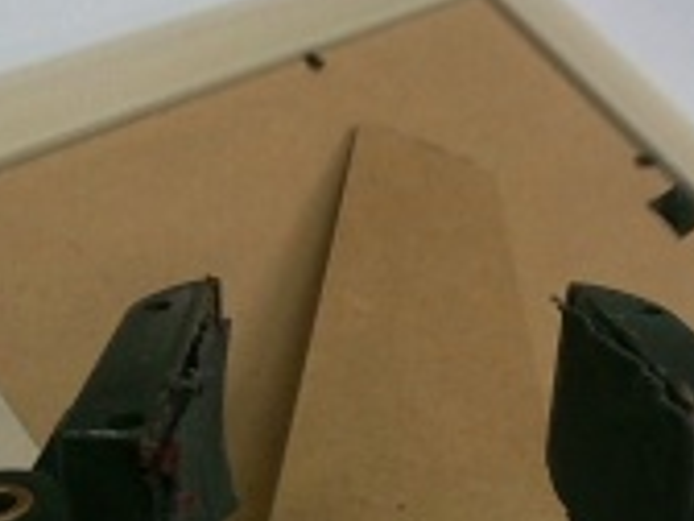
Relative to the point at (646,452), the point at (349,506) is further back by 6.8 cm.
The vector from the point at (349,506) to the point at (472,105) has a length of 15.3 cm.
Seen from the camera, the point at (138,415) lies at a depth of 7.6 cm.
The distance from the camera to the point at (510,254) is 22.2 cm.
